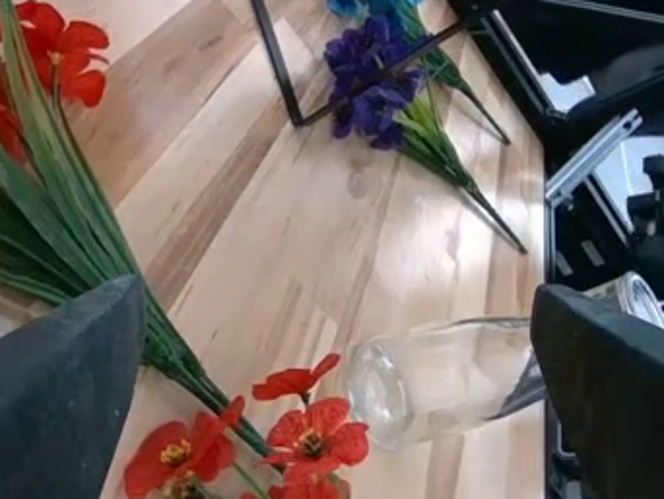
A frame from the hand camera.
(1) How wide should I open the fingers to get around the dark red flower @ (317, 441)? In centimeters, please. Return JSON.
Solution: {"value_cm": 1.9}
(2) From where this photo was taken, how far away is the dark red flower @ (317, 441)? In centimeters, please. Return JSON.
Solution: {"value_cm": 20.0}
(3) Please, the length of the dark red flower @ (317, 441)? In centimeters, please. Return JSON.
Solution: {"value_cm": 3.1}
